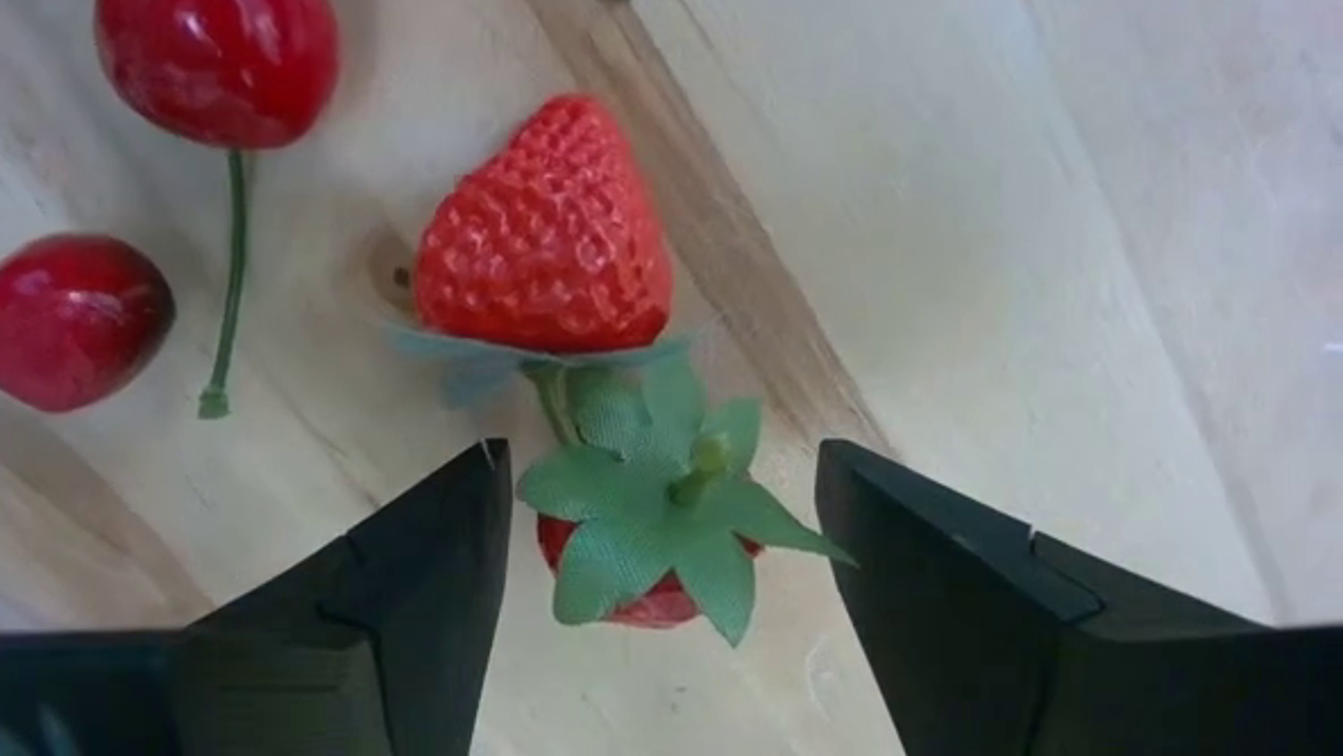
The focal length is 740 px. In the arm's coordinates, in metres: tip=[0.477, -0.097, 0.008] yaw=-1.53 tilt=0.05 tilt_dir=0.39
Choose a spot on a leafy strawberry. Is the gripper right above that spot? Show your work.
Leafy strawberry: at (652, 541)
Where the gripper would land: (684, 474)
Error right in the picture ~ -0.006 m
Error up in the picture ~ -0.002 m
Picture right, in the arm's axes = (cos(yaw), sin(yaw)) = (cos(-1.53), sin(-1.53)) = (0.041, -0.999)
Picture up, in the arm's axes = (-sin(yaw), cos(yaw)) = (0.999, 0.041)
Move = error right * picture right + error up * picture up = -0.006 * (0.041, -0.999) + (-0.002) * (0.999, 0.041) = (-0.002, 0.006) m
Goal = tip + move = (0.477, -0.097) + (-0.002, 0.006) = (0.475, -0.091) m
Distance to move = sqrt((-0.002)**2 + 0.006**2) = 0.006 m
Lined up (within 0.02 m)? 0.006 < 0.02, so yes
